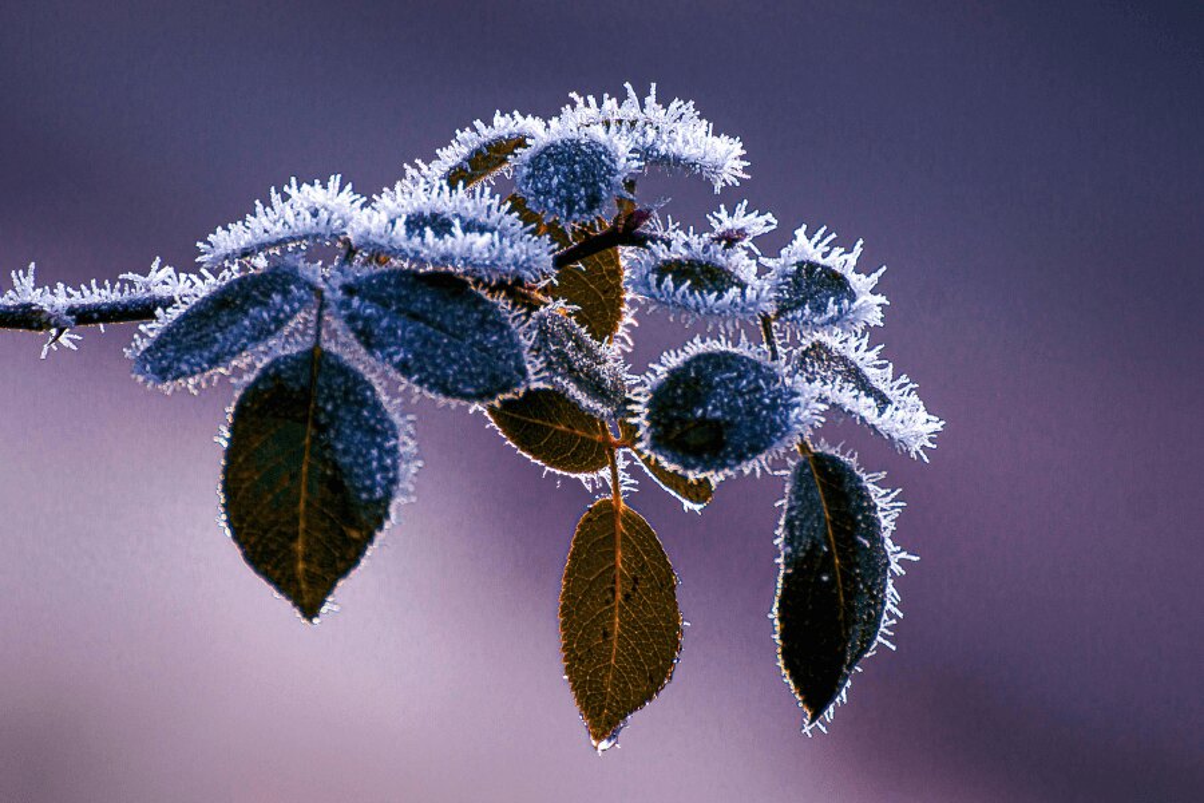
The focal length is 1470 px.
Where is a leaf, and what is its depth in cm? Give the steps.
Position in the image: (308, 473)
Edge pixels: (303, 614), (319, 347)
Apparent span = √((319 − 303)² + (614 − 347)²) = 267 px
Real span ≈ 2.8 cm
Depth = focal length × real span / apparent span = 1470 × 2.8 / 267 = 15.4 cm
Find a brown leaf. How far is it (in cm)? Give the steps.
Position in the image: (617, 618)
Edge pixels: (606, 747), (620, 503)
Apparent span = √((620 − 606)² + (747 − 503)²) = 244 px
Real span ≈ 3.3 cm
Depth = focal length × real span / apparent span = 1470 × 3.3 / 244 = 19.9 cm
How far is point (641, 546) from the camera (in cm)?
20.1
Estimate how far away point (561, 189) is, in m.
0.176
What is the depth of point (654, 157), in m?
0.191
